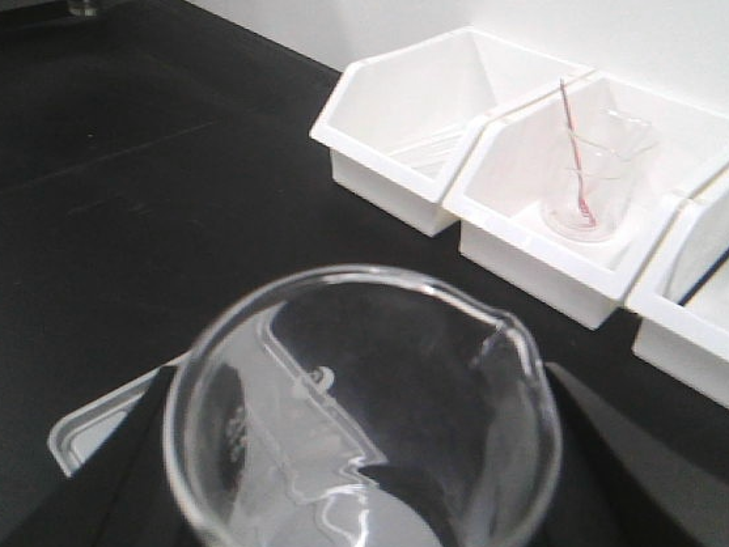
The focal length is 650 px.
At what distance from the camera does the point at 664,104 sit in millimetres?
590

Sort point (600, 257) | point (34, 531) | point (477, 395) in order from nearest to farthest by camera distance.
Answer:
point (34, 531)
point (477, 395)
point (600, 257)

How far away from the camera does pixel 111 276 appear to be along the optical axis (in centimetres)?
51.4

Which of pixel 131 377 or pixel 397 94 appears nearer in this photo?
pixel 131 377

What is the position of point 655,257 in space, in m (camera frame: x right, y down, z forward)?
(0.195, -0.011, 0.441)

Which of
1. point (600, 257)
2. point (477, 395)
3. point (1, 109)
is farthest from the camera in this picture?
point (1, 109)

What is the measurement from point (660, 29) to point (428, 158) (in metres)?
0.243

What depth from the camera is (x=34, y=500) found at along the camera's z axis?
36.2 cm

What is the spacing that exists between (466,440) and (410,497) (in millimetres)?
15

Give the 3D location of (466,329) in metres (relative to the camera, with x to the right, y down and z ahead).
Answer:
(0.018, 0.010, 0.114)

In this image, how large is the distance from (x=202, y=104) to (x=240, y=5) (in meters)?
0.273

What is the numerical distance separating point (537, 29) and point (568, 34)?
0.035 m

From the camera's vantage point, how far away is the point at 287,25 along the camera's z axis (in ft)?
2.979

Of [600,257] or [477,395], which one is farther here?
[600,257]

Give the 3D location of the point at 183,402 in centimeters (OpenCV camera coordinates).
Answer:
(-2.6, 1.9, 9.6)

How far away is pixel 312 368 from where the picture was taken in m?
0.114

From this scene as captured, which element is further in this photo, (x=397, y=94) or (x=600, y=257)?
(x=397, y=94)

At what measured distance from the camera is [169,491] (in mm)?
85

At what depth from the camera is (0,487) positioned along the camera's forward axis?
368mm

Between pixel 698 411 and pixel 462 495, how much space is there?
40.3 cm

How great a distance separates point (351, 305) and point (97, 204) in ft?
1.775

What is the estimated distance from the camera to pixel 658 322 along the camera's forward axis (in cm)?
43.2

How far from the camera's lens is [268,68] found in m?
0.872
